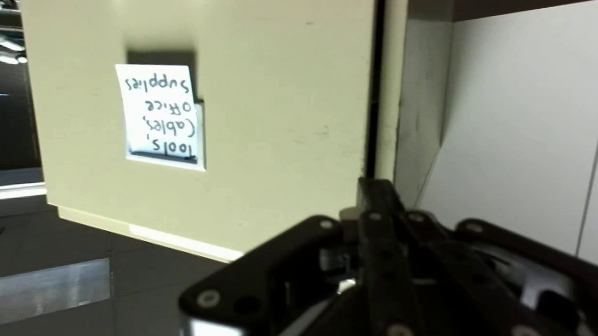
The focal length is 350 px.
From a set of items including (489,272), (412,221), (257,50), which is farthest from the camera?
(257,50)

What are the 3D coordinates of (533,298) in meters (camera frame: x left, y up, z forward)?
(-0.068, -0.038, 0.102)

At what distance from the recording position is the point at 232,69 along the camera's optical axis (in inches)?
10.99

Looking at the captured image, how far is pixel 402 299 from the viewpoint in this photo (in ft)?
0.25

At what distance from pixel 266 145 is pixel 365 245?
7.20 inches

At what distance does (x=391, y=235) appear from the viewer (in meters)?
0.11

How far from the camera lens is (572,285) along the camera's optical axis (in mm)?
93

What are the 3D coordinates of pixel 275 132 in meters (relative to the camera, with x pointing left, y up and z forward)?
(0.018, 0.027, 0.269)

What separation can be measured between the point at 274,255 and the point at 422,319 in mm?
45

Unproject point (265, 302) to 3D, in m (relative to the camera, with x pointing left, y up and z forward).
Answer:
(0.008, -0.033, 0.087)

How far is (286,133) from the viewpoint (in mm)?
265

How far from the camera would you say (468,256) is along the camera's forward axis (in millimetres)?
96

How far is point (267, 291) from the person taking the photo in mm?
92

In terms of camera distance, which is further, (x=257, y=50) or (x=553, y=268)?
(x=257, y=50)

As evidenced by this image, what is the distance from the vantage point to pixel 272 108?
0.27m

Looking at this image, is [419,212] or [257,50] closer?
[419,212]

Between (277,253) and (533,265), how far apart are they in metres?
0.07

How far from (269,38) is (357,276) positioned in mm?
199

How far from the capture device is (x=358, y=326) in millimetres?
80

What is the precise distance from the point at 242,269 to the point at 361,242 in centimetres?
3.5

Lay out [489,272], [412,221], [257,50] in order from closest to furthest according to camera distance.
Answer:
1. [489,272]
2. [412,221]
3. [257,50]
